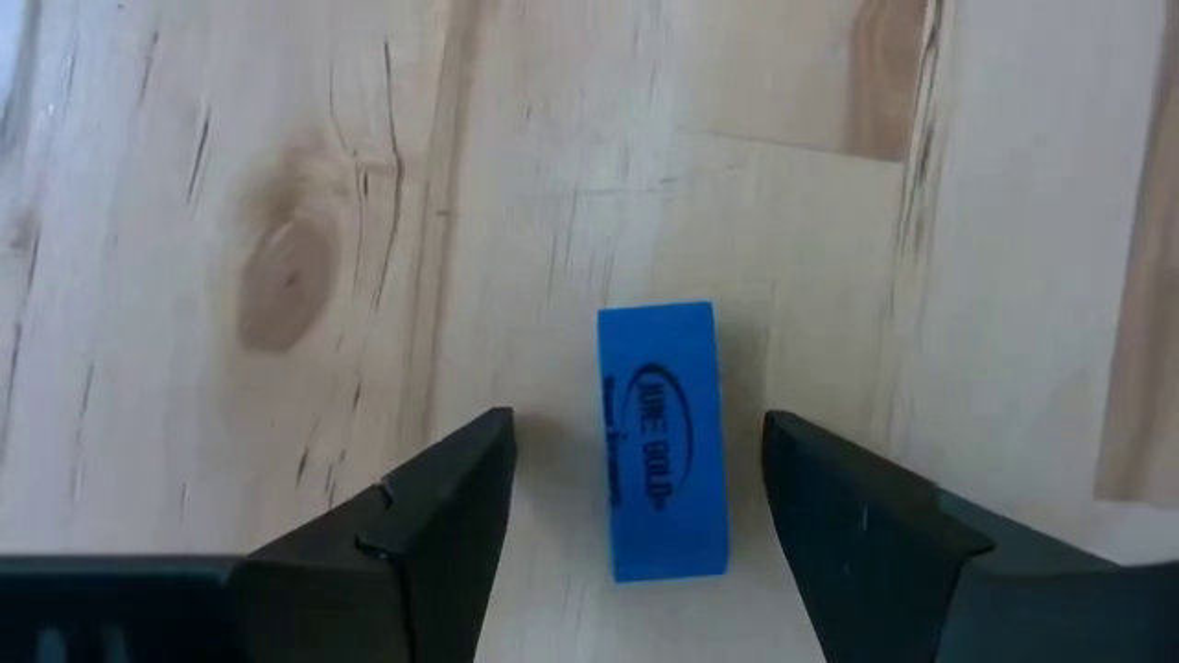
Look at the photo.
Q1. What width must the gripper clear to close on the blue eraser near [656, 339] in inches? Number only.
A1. 0.7

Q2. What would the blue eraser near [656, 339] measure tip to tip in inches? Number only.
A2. 1.6

